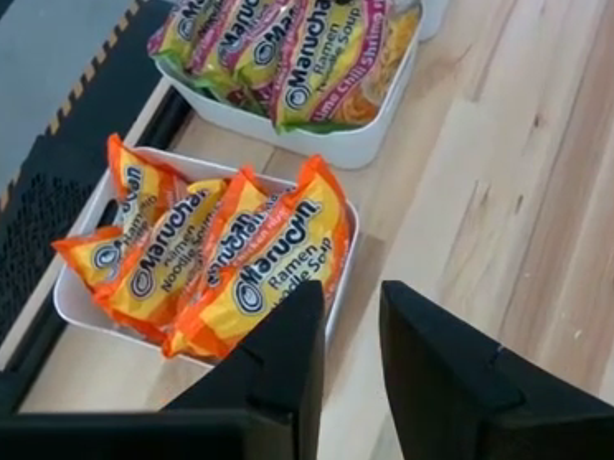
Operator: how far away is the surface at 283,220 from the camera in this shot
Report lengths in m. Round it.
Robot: The camera is 0.33 m from the surface at 283,220.
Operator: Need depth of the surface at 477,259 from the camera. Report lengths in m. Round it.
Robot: I'd say 0.43 m.
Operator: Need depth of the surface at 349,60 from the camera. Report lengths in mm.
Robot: About 394 mm.
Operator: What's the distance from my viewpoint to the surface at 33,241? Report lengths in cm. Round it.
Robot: Somewhere near 79 cm.
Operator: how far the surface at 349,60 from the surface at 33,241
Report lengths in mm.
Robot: Best guess: 611 mm.
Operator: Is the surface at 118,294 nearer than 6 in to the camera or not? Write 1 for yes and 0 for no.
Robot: 0
